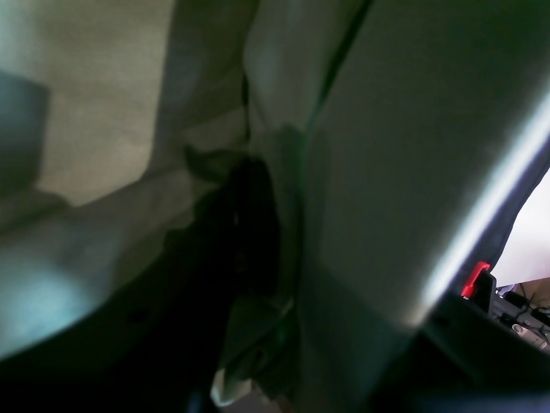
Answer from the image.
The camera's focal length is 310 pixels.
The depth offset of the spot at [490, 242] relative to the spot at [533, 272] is -19.1 centimetres.
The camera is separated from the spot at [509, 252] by 48.7 centimetres.
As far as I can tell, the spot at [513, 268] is 53.9 centimetres from the camera.
